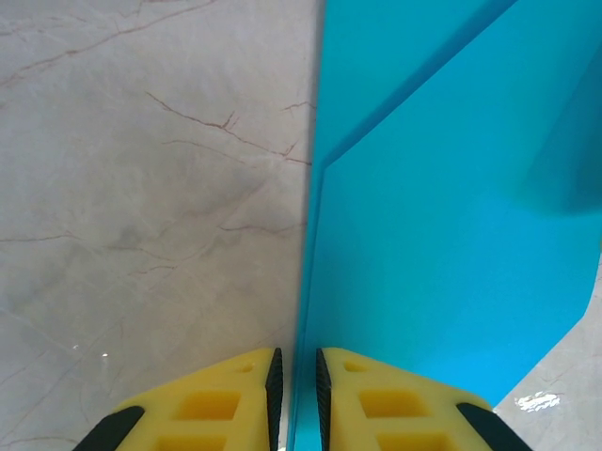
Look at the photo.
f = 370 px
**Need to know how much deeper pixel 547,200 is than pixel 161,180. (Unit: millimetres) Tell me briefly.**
Pixel 547,200 is farther by 25 mm.

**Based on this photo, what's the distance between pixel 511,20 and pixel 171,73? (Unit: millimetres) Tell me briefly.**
It comes to 81 mm.

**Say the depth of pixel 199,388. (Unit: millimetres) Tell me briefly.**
I'd estimate 70 mm.

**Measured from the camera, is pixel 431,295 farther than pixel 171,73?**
yes

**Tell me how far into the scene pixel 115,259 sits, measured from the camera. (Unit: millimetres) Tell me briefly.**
It's roughly 79 mm from the lens.

